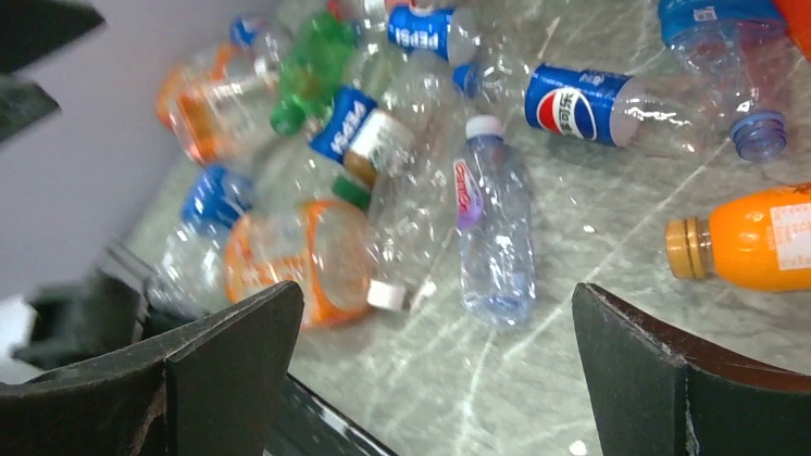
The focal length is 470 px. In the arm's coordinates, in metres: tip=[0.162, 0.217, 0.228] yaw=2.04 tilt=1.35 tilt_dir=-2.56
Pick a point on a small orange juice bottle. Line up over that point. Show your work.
Small orange juice bottle: at (801, 240)
Where the gripper would land: (591, 385)
Gap right in the picture ≈ 0.134 m
Gap up in the picture ≈ 0.061 m
Picture right, in the arm's axes = (cos(yaw), sin(yaw)) = (cos(2.04), sin(2.04)) = (-0.452, 0.892)
Picture up, in the arm's axes = (-sin(yaw), cos(yaw)) = (-0.892, -0.452)
Move = gap right × picture right + gap up × picture up = 0.134 × (-0.452, 0.892) + 0.061 × (-0.892, -0.452) = (-0.115, 0.092) m
New position = tip + move = (0.162, 0.217) + (-0.115, 0.092) = (0.047, 0.309) m
Distance to move = √((-0.115)² + 0.092²) = 0.147 m
Lined up before the move (within 0.02 m)? 0.147 ≥ 0.02, so no
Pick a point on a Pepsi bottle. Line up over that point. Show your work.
Pepsi bottle: at (578, 103)
Where the gripper would land: (591, 385)
Gap right in the picture ≈ 0.028 m (measured parallel to the ground, though from here the point appears left of the landing spot)
Gap up in the picture ≈ 0.194 m
Picture right, in the arm's axes = (cos(yaw), sin(yaw)) = (cos(2.04), sin(2.04)) = (-0.452, 0.892)
Picture up, in the arm's axes = (-sin(yaw), cos(yaw)) = (-0.892, -0.452)
Move = gap right × picture right + gap up × picture up = 0.028 × (-0.452, 0.892) + 0.194 × (-0.892, -0.452) = (-0.186, -0.063) m
New position = tip + move = (0.162, 0.217) + (-0.186, -0.063) = (-0.024, 0.154) m
Distance to move = √((-0.186)² + (-0.063)²) = 0.196 m
Lined up before the move (within 0.02 m)? 0.196 ≥ 0.02, so no
